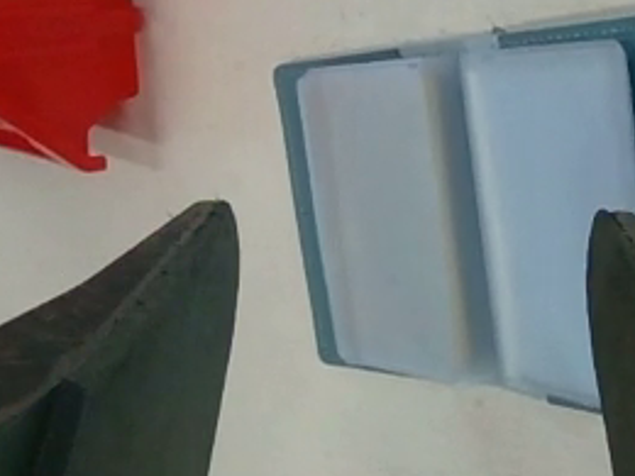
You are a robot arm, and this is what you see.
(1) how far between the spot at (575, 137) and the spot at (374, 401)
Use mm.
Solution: Approximately 139mm.
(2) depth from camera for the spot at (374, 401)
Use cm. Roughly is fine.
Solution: Approximately 37cm.
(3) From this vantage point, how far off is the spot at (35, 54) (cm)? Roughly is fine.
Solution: Approximately 39cm.
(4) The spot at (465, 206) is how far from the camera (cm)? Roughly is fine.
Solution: Approximately 30cm.
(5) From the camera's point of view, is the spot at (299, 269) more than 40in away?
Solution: No.
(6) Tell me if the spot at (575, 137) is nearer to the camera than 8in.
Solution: No.
